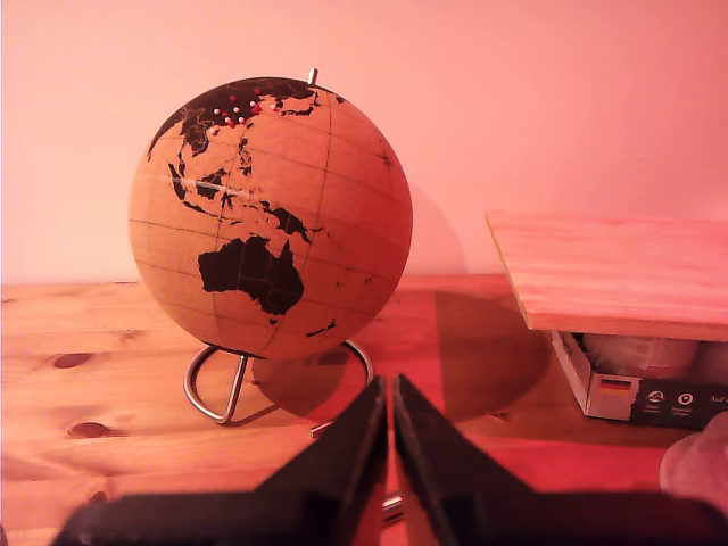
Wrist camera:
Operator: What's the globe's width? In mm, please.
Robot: approximately 221 mm
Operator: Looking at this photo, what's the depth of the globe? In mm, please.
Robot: approximately 368 mm
